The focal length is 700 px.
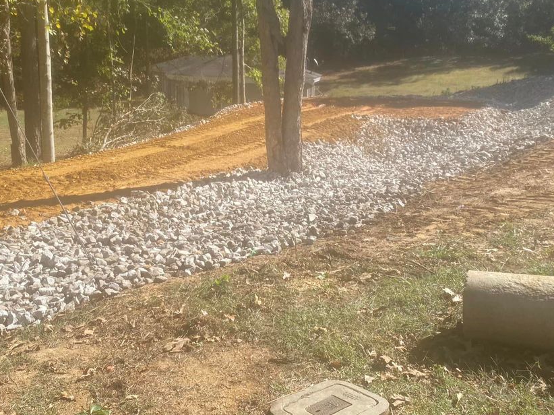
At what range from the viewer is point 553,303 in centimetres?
500

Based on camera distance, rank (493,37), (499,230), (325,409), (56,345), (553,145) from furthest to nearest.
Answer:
(493,37) > (553,145) > (499,230) > (56,345) > (325,409)

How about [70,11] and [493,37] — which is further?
[493,37]

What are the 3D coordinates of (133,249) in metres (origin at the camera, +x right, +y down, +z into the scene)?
(-1.62, 0.47, 7.89)

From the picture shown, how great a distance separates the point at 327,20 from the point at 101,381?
129 feet

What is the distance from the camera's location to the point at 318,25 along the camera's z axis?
42.7 metres

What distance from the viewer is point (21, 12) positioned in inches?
606

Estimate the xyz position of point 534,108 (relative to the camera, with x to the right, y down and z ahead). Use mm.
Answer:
(7885, -3055, 21538)

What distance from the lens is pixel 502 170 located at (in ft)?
40.8

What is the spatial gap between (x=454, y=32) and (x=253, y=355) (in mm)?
43758

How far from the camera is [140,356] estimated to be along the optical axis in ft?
17.5

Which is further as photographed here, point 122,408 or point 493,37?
point 493,37

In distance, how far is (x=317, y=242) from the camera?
848cm

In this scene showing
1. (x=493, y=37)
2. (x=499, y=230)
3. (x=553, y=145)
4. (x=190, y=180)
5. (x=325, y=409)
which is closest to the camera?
(x=325, y=409)

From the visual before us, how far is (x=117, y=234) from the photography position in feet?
27.4

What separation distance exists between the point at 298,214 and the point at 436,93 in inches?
999

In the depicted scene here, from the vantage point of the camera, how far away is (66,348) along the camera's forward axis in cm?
555

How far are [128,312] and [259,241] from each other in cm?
243

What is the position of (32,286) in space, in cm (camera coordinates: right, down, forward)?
(-234, 76, 669)

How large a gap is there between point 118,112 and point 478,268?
15.9 meters

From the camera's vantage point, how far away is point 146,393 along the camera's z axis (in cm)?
473

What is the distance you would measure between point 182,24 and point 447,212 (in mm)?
14670

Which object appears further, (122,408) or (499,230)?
(499,230)
